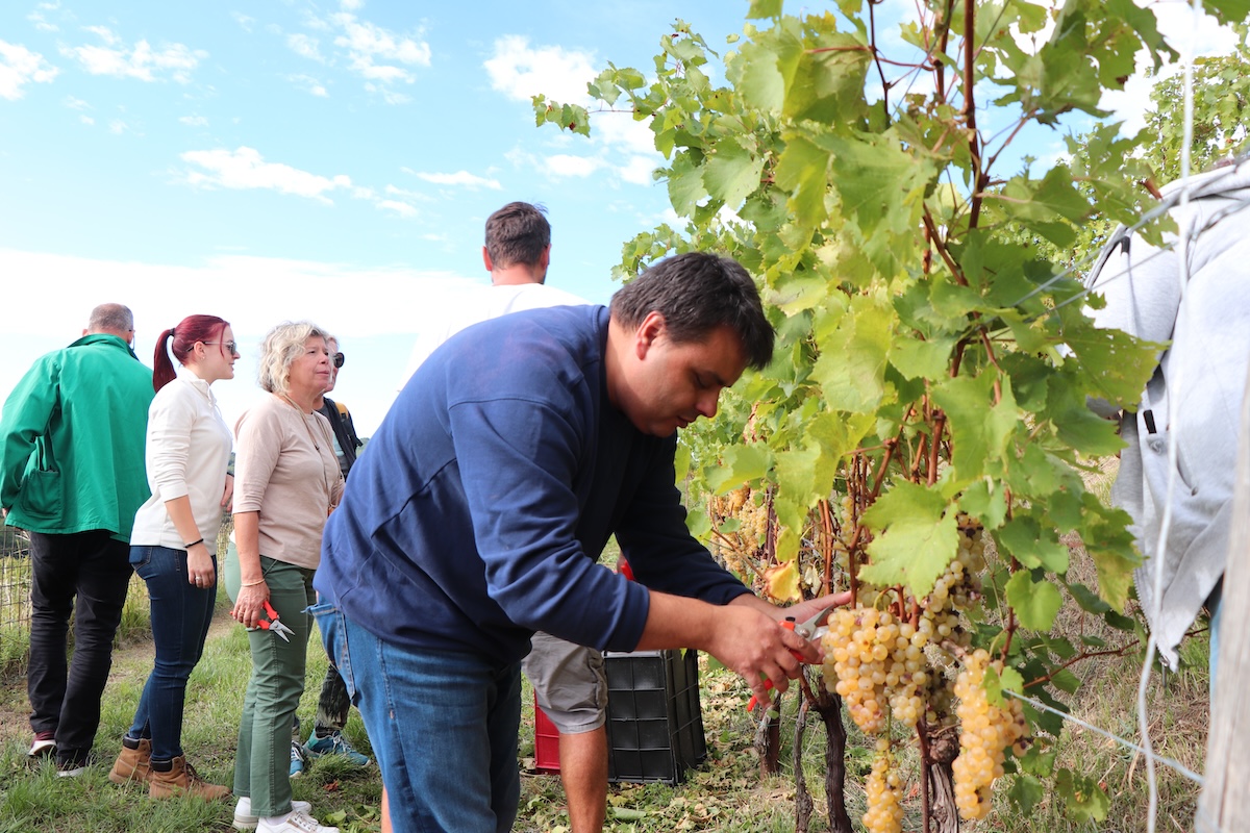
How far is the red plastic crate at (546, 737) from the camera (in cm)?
394.1
